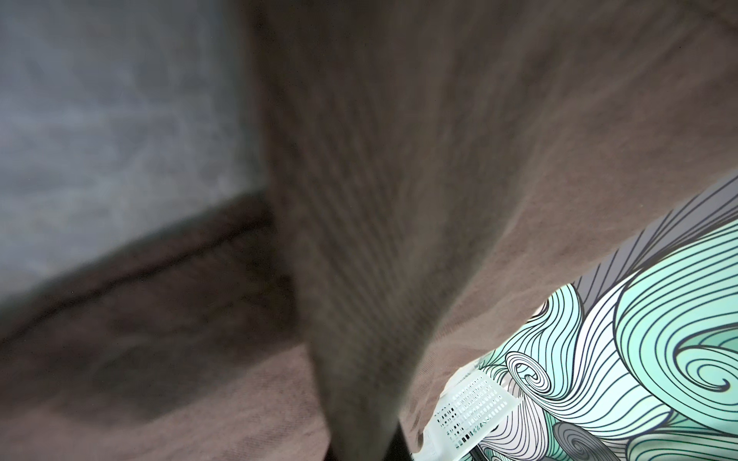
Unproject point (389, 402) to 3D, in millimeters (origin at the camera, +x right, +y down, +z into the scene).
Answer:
(8, 48, 80)

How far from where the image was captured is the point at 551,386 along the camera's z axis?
0.557m

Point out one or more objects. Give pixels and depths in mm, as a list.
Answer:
- white perforated basket (467, 407): 616 mm

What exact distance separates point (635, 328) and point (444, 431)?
1.353ft

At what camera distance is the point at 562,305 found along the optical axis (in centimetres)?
46.9

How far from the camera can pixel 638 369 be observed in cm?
40.3

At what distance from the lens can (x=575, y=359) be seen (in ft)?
1.597

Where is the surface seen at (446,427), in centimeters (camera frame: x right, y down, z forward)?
(18.8, 40.7, 58.8)

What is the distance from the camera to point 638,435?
436mm

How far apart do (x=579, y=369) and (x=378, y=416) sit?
0.611 metres

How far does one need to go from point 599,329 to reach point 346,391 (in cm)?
54.5

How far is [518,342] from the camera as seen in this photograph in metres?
0.593

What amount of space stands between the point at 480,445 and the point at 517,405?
346 mm

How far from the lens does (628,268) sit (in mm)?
366

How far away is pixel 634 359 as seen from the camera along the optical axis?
40.1cm
